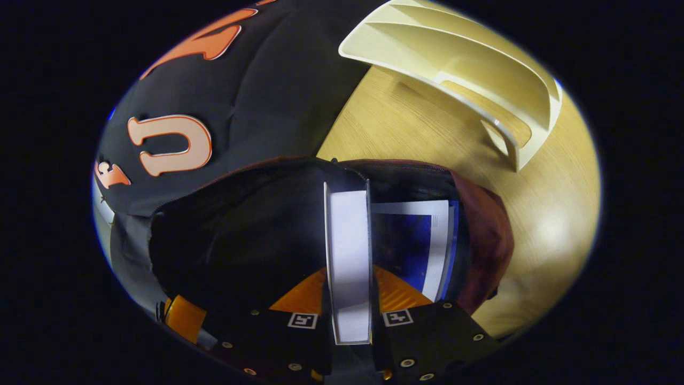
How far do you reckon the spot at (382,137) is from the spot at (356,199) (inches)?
12 inches

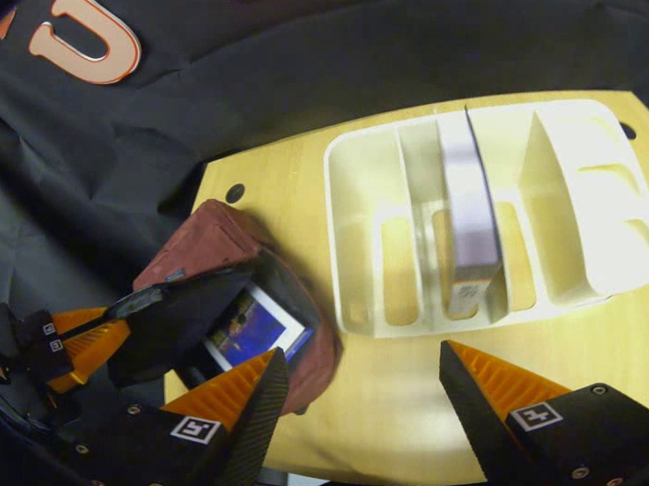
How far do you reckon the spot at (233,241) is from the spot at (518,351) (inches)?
17 inches

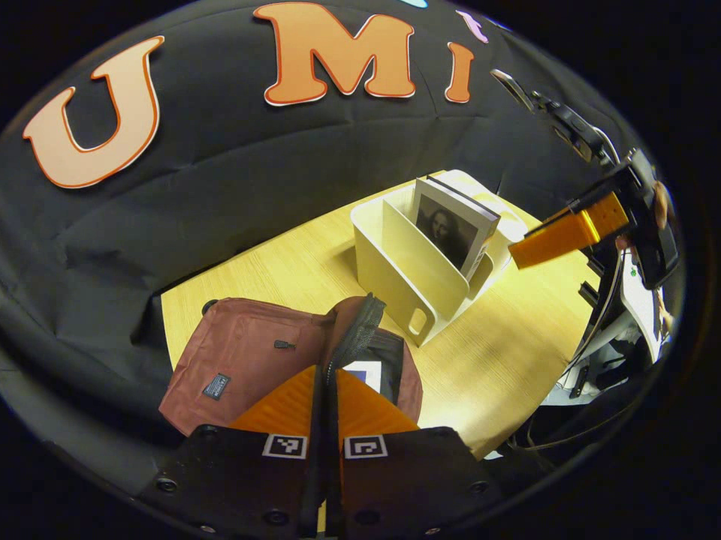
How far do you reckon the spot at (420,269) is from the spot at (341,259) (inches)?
8 inches

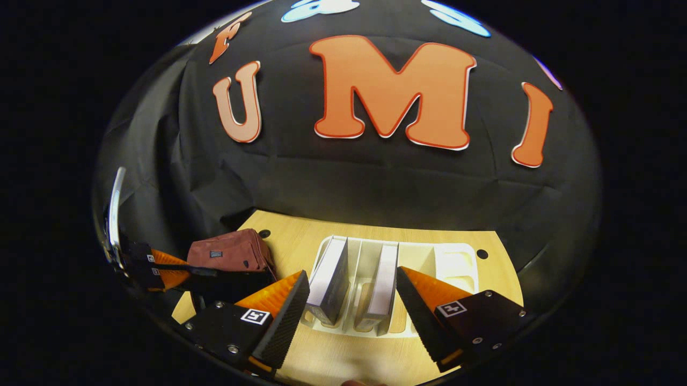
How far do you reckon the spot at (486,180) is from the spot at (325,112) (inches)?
19 inches

